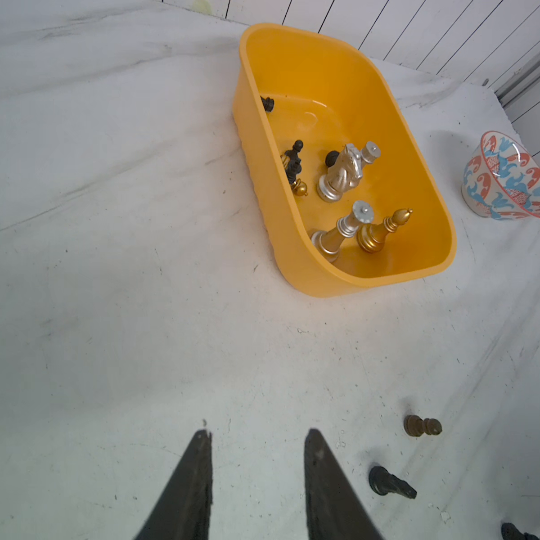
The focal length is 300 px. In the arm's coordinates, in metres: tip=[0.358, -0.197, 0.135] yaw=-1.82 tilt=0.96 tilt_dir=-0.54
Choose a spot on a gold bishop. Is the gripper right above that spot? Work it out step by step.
Gold bishop: pixel (383, 229)
Where the gripper would land: (182, 432)
Gap right in the image ≈ 0.165 m
Gap up in the image ≈ 0.159 m
Image right, in the arm's axes = (cos(yaw), sin(yaw)) = (cos(-1.82), sin(-1.82)) = (-0.247, -0.969)
Image up, in the arm's axes = (-sin(yaw), cos(yaw)) = (0.969, -0.247)
Move = gap right × image right + gap up × image up = 0.165 × (-0.247, -0.969) + 0.159 × (0.969, -0.247) = (0.113, -0.199) m
Target = tip + move = (0.358, -0.197) + (0.113, -0.199) = (0.471, -0.396) m
Length of the move = √(0.113² + (-0.199)²) = 0.229 m
Lined up (within 0.02 m)? 0.229 ≥ 0.02, so no
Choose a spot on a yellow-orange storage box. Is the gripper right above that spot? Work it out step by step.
Yellow-orange storage box: pixel (343, 79)
Where the gripper would land: (182, 432)
Gap right in the image ≈ 0.137 m
Gap up in the image ≈ 0.327 m
Image right, in the arm's axes = (cos(yaw), sin(yaw)) = (cos(-1.82), sin(-1.82)) = (-0.247, -0.969)
Image up, in the arm's axes = (-sin(yaw), cos(yaw)) = (0.969, -0.247)
Move = gap right × image right + gap up × image up = 0.137 × (-0.247, -0.969) + 0.327 × (0.969, -0.247) = (0.283, -0.214) m
Target = tip + move = (0.358, -0.197) + (0.283, -0.214) = (0.641, -0.411) m
Length of the move = √(0.283² + (-0.214)²) = 0.355 m
Lined up (within 0.02 m)? 0.355 ≥ 0.02, so no
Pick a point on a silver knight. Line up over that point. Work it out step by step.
Silver knight: pixel (343, 175)
Where the gripper would land: (182, 432)
Gap right in the image ≈ 0.123 m
Gap up in the image ≈ 0.202 m
Image right, in the arm's axes = (cos(yaw), sin(yaw)) = (cos(-1.82), sin(-1.82)) = (-0.247, -0.969)
Image up, in the arm's axes = (-sin(yaw), cos(yaw)) = (0.969, -0.247)
Move = gap right × image right + gap up × image up = 0.123 × (-0.247, -0.969) + 0.202 × (0.969, -0.247) = (0.165, -0.169) m
Target = tip + move = (0.358, -0.197) + (0.165, -0.169) = (0.523, -0.366) m
Length of the move = √(0.165² + (-0.169)²) = 0.236 m
Lined up already (within 0.02 m)? 0.236 ≥ 0.02, so no
